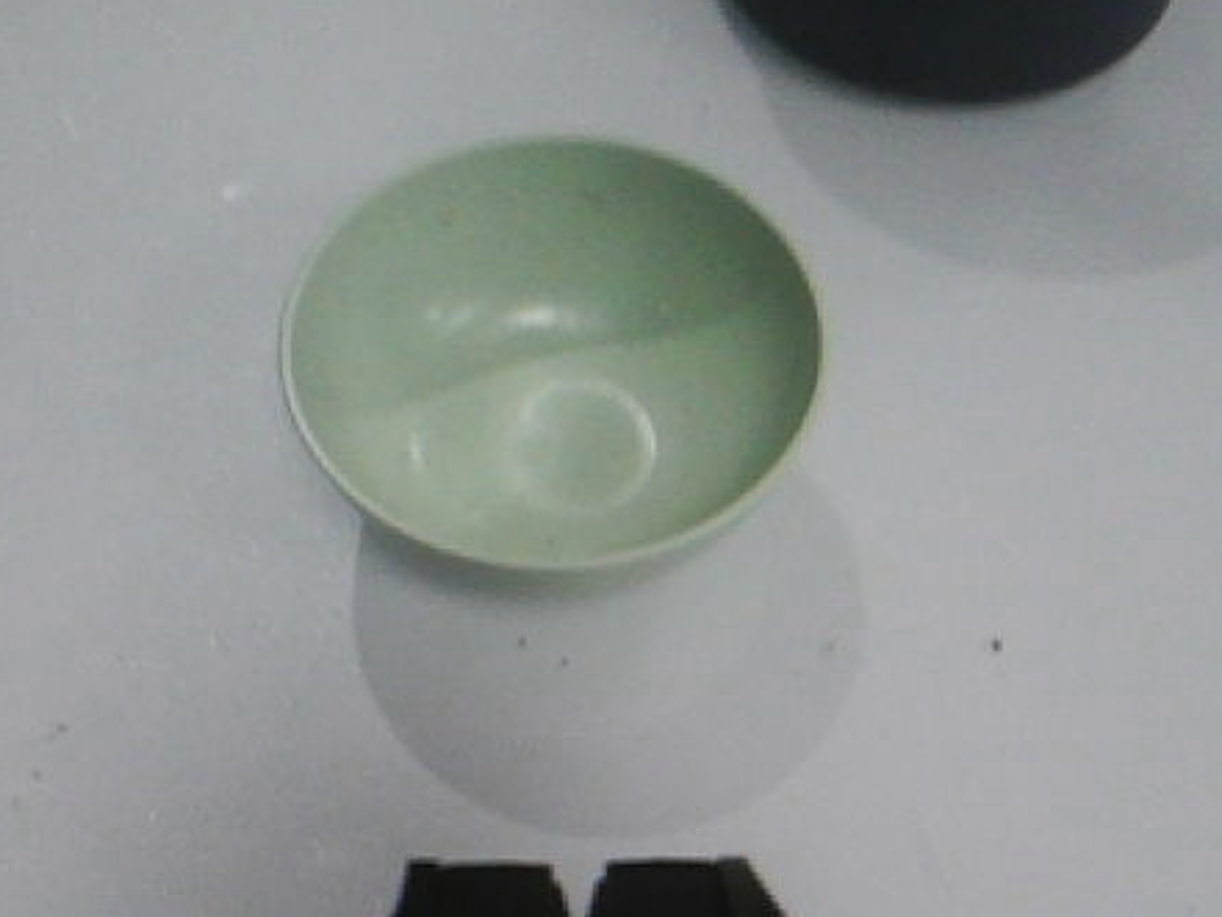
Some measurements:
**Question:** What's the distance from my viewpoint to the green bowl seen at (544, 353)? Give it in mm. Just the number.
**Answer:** 410

